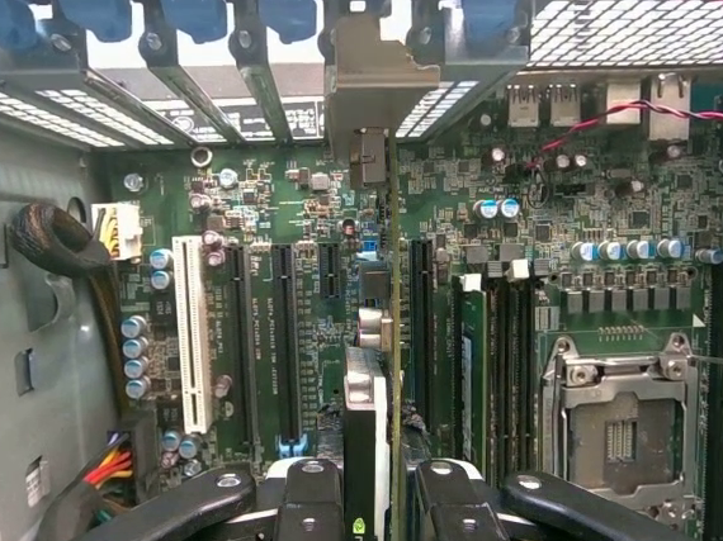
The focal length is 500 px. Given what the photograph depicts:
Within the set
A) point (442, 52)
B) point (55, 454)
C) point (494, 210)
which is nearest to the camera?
point (442, 52)

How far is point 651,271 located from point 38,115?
0.833 ft

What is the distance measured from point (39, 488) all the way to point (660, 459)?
267 mm

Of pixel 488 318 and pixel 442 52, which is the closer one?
pixel 442 52

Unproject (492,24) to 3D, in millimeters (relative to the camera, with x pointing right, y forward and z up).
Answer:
(28, 108, 53)

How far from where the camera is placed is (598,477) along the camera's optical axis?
240mm

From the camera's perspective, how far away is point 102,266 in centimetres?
17.5

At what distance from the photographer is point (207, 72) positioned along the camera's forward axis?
12.1cm

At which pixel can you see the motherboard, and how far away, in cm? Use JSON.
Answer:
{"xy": [534, 218], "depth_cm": 23.1}

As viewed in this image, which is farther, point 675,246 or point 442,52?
point 675,246

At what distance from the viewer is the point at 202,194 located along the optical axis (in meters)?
0.218

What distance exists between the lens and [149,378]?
22.2 cm

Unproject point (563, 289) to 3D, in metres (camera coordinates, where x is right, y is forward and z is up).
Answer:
(0.093, 0.234, -0.009)

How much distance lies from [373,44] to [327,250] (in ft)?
0.365

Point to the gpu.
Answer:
(368,408)

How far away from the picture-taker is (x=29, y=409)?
163mm

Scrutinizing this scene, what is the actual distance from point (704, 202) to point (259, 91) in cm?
21.3

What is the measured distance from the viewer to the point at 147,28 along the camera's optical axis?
0.108 metres

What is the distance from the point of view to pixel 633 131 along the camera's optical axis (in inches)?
8.25
